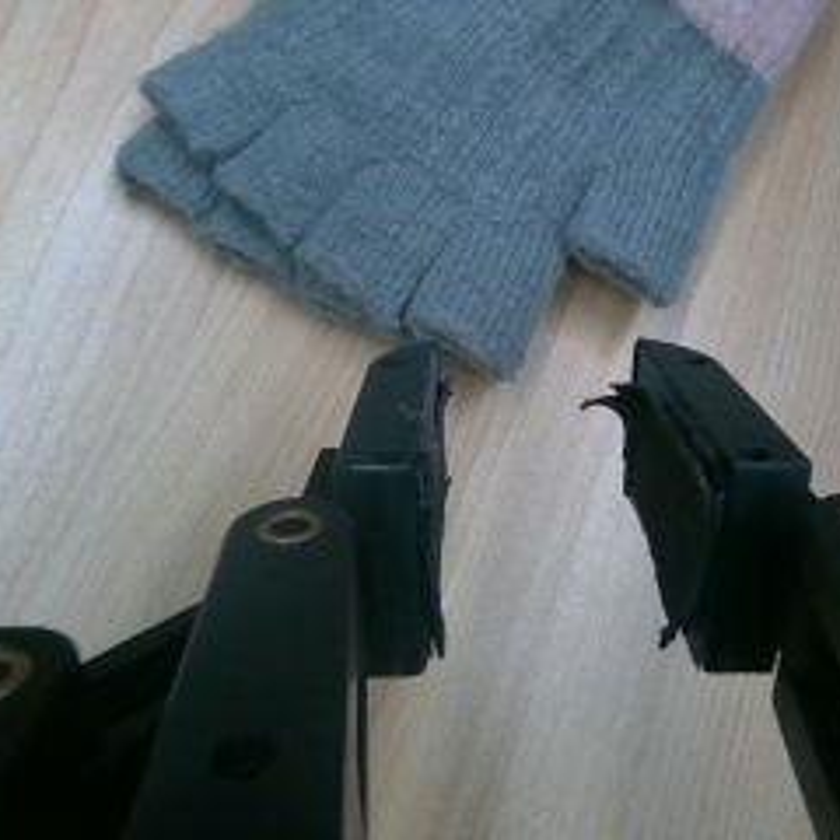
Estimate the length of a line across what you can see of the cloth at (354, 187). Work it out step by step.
True span ≈ 12.9 cm
Edges: (134, 187), (719, 187)
Span in pixels = 719 - 134 = 585 px
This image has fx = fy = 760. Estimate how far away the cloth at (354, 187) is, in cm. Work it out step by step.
Depth = focal length · true span / span in pixels = 760 · 12.9 / 585 = 16.8 cm
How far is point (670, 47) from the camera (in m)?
0.197
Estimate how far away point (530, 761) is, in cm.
14.7
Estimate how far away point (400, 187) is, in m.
0.165
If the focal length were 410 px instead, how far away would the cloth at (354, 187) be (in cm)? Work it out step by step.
Depth = focal length · true span / span in pixels = 410 · 12.9 / 585 = 9.0 cm
